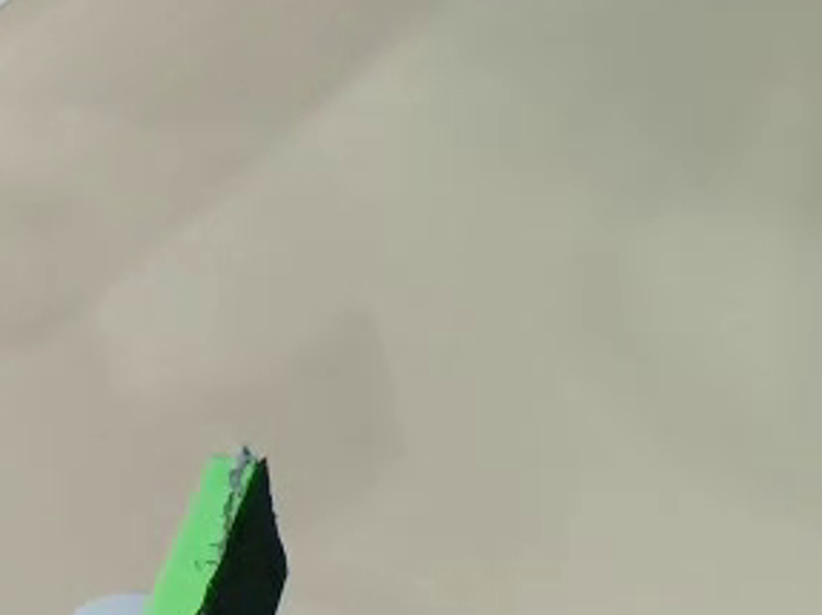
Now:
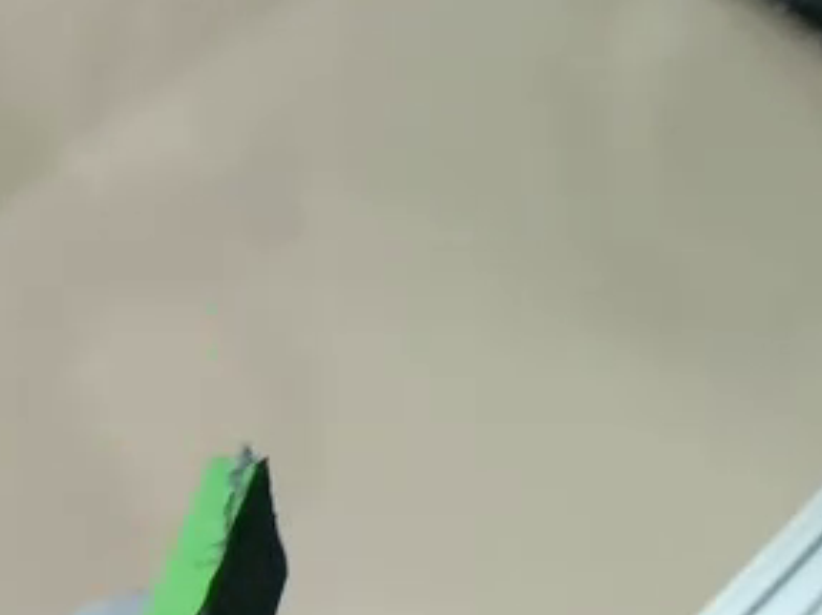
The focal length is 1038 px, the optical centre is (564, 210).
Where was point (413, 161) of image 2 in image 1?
[713, 34]
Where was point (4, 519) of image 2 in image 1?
[359, 416]
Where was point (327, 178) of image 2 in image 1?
[639, 54]
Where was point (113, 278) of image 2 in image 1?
[450, 161]
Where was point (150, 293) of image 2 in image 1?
[490, 171]
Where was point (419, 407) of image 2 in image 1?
[763, 257]
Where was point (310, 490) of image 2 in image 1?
[675, 348]
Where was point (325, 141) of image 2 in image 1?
[630, 22]
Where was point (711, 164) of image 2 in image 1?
out of view
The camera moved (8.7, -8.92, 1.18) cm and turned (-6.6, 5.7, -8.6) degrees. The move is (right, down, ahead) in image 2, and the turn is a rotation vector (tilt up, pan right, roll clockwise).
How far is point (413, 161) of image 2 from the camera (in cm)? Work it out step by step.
Match in image 1: (713, 34)
Lens distortion: small
Corrected for the turn = (713, 34) rotated by (6.6, -5.7, 8.6) degrees = (645, -72)
Disparity in y = -72 − 161 = -233 px
Pixels from centre = -72 − 210 = -282 px
Depth = (focal length × move down − pixels from centre × move ahead) ÷ disparity = (1038 × (-8.92) − (-282) × 1.18) ÷ (-233) = (-9258.96 − (-332.76)) ÷ (-233) = -8926.2 ÷ (-233) = 38.3 cm
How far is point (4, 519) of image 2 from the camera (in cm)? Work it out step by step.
Match in image 1: (359, 416)
Lens distortion: too large to triangulate
Estimated depth ≈ 30.8 cm
